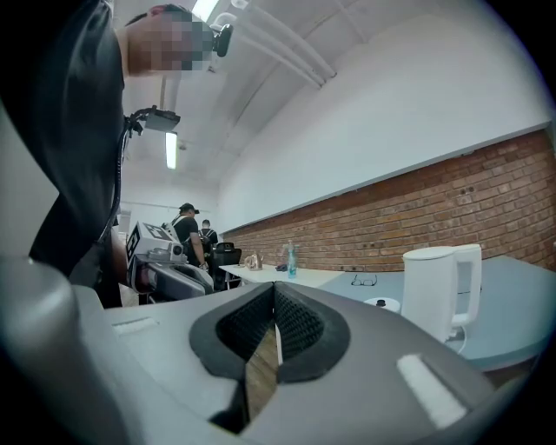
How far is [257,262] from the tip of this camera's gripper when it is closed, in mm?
1454

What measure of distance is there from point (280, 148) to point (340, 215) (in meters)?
1.19

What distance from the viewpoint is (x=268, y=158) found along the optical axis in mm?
1829

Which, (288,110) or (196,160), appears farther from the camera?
(196,160)

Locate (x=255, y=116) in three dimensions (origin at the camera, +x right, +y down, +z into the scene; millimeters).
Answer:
(-359, -1714, 1860)

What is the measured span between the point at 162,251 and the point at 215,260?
2006 millimetres

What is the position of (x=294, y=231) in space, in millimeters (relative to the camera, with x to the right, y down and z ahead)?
(205, 157, 1504)

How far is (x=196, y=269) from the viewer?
20.0 cm

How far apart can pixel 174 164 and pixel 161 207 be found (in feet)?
4.79

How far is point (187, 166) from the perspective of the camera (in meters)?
3.04

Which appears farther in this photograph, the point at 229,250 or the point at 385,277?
the point at 229,250

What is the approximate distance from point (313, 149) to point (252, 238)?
67.70 inches

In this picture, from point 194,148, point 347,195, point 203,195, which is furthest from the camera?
point 203,195

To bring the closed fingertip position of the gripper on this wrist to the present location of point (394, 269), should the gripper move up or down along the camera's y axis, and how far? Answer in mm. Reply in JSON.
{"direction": "down", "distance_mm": 310}

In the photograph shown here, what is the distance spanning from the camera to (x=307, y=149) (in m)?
1.27

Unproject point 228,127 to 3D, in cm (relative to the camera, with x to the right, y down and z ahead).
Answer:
(-89.1, -167.5, 205.5)

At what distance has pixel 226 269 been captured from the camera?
153.8 centimetres

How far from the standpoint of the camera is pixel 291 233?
5.084 ft

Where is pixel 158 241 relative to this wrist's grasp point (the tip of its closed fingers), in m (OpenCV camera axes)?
(-0.193, -0.014, 0.068)

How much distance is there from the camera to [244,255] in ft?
8.13

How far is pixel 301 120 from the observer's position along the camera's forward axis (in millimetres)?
1349

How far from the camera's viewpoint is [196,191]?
3631mm

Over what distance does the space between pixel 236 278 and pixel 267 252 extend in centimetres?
69.1

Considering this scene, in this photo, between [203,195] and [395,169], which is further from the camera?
[203,195]

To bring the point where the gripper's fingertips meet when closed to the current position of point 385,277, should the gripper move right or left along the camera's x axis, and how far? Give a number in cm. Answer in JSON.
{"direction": "right", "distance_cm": 69.8}

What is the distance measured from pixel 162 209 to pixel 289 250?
12.322 feet

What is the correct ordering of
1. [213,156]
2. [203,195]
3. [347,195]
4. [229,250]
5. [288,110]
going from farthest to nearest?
[203,195] > [213,156] > [229,250] > [288,110] > [347,195]
